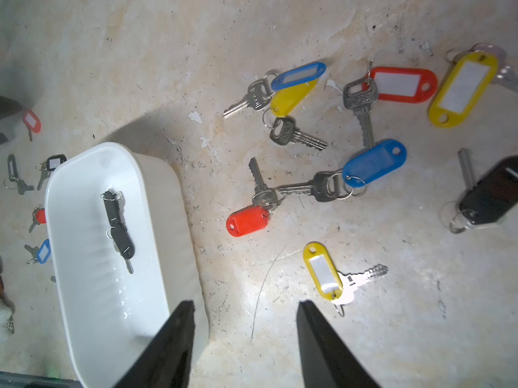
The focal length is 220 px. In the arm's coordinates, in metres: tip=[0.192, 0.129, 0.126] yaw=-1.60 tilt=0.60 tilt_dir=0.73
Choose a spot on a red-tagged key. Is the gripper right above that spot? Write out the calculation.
Red-tagged key: at (245, 221)
Going straight down, the gripper lands at: (292, 243)
Gap right in the picture ~ -0.046 m
Gap up in the picture ~ 0.016 m
Picture right, in the arm's axes = (cos(yaw), sin(yaw)) = (cos(-1.60), sin(-1.60)) = (-0.029, -1.000)
Picture up, in the arm's axes = (-sin(yaw), cos(yaw)) = (1.000, -0.029)
Move = gap right * picture right + gap up * picture up = -0.046 * (-0.029, -1.000) + 0.016 * (1.000, -0.029) = (0.017, 0.046) m
Goal = tip + move = (0.192, 0.129) + (0.017, 0.046) = (0.209, 0.175) m
Length of the move = sqrt(0.017**2 + 0.046**2) = 0.049 m
Lined up (within 0.02 m)? 0.049 >= 0.02, so no
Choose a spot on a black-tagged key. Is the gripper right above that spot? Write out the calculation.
Black-tagged key: at (485, 196)
Going straight down, the gripper lands at: (292, 243)
Gap right in the picture ~ 0.130 m
Gap up in the picture ~ 0.046 m
Picture right, in the arm's axes = (cos(yaw), sin(yaw)) = (cos(-1.60), sin(-1.60)) = (-0.029, -1.000)
Picture up, in the arm's axes = (-sin(yaw), cos(yaw)) = (1.000, -0.029)
Move = gap right * picture right + gap up * picture up = 0.130 * (-0.029, -1.000) + 0.046 * (1.000, -0.029) = (0.042, -0.131) m
Goal = tip + move = (0.192, 0.129) + (0.042, -0.131) = (0.234, -0.002) m
Length of the move = sqrt(0.042**2 + (-0.131)**2) = 0.138 m
Lined up (within 0.02 m)? 0.138 >= 0.02, so no
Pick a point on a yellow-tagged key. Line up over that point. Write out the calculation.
Yellow-tagged key: at (474, 70)
Going straight down, the gripper lands at: (292, 243)
Gap right in the picture ~ 0.120 m
Gap up in the picture ~ 0.127 m
Picture right, in the arm's axes = (cos(yaw), sin(yaw)) = (cos(-1.60), sin(-1.60)) = (-0.029, -1.000)
Picture up, in the arm's axes = (-sin(yaw), cos(yaw)) = (1.000, -0.029)
Move = gap right * picture right + gap up * picture up = 0.120 * (-0.029, -1.000) + 0.127 * (1.000, -0.029) = (0.124, -0.124) m
Goal = tip + move = (0.192, 0.129) + (0.124, -0.124) = (0.316, 0.005) m
Length of the move = sqrt(0.124**2 + (-0.124)**2) = 0.175 m
Lined up already (within 0.02 m)? 0.175 >= 0.02, so no
